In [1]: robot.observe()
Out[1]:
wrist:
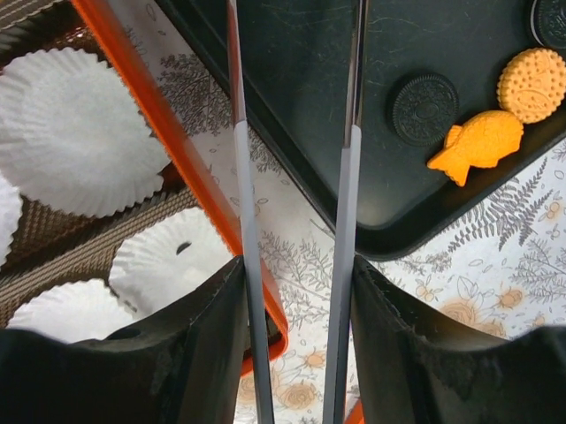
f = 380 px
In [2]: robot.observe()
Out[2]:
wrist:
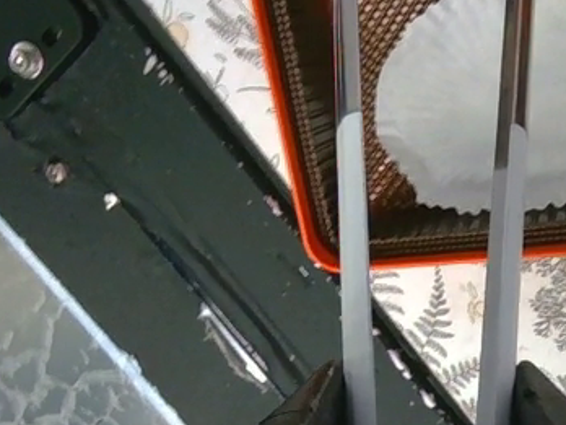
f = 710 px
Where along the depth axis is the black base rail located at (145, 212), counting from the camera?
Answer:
That's 348 mm.
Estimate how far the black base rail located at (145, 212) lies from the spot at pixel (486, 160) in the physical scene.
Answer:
I'd say 162 mm.
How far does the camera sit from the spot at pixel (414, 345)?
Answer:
It's 316 mm away.
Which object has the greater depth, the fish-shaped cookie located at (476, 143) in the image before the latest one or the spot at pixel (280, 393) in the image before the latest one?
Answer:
The spot at pixel (280, 393) in the image before the latest one is further away.
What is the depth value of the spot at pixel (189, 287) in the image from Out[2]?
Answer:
Its depth is about 349 mm.
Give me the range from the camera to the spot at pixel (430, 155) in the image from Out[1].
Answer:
Roughly 261 mm.
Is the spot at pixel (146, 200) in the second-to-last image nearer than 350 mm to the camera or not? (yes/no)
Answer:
Yes
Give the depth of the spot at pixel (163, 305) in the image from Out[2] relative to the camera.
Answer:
Depth: 357 mm.
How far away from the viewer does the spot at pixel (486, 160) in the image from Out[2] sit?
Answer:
It's roughly 272 mm from the lens.
